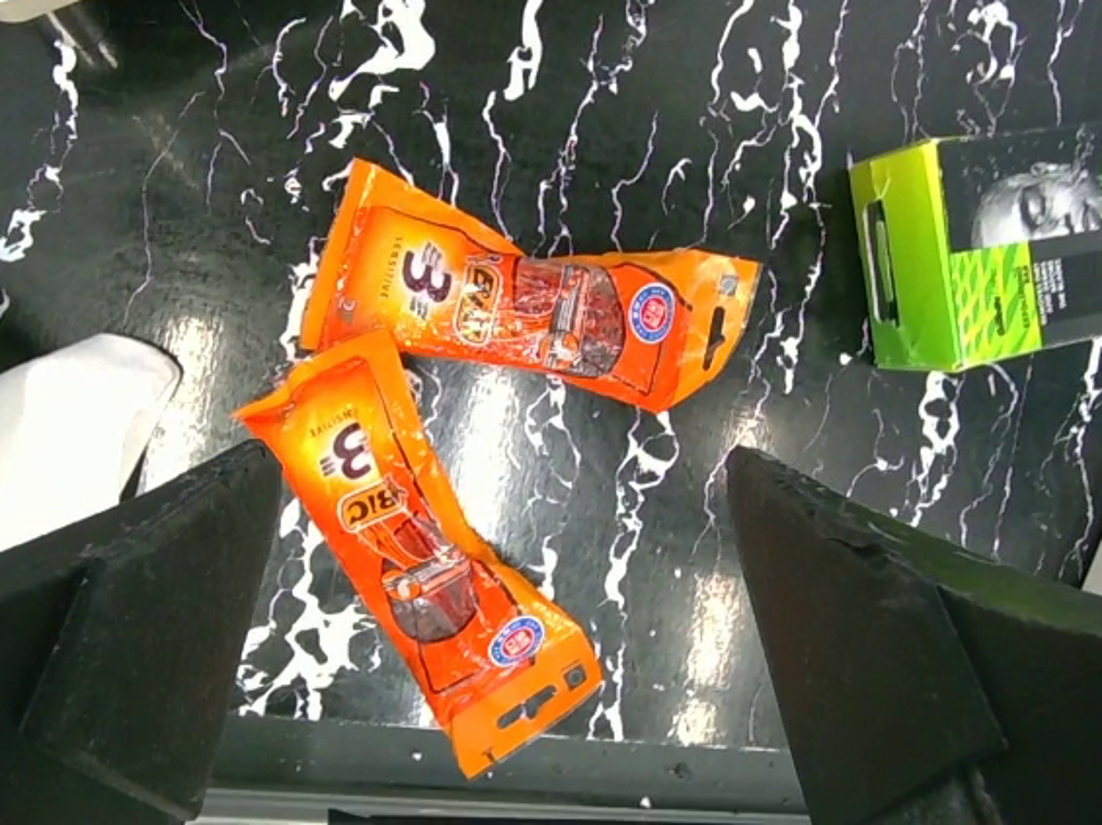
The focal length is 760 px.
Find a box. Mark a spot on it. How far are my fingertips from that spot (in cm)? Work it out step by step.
Where the fingertips would meet: at (507, 463), depth ≈ 14.9 cm
Box: at (997, 238), depth ≈ 32.6 cm
Forward = object depth - fingertip depth = 32.6 - 14.9 = 17.7 cm
Right of the fingertips ≈ 21.0 cm
Down from the fingertips ≈ -7.4 cm
Total distance = sqrt(forward^2 + right^2 + down^2) = sqrt(17.7^2 + 21.0^2 + (-7.4)^2) = 28.4 cm
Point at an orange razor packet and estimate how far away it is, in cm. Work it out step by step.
Pixel: (500, 660)
Edge pixels: (308, 361), (541, 731)
Span in pixels = sqrt((541 - 308)^2 + (731 - 361)^2) = 437 px
True span ≈ 17.6 cm
Depth = focal length * true span / span in pixels = 760 * 17.6 / 437 = 30.6 cm
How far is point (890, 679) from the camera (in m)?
0.09
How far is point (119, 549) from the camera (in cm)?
9.0
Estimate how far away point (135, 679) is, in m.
0.09
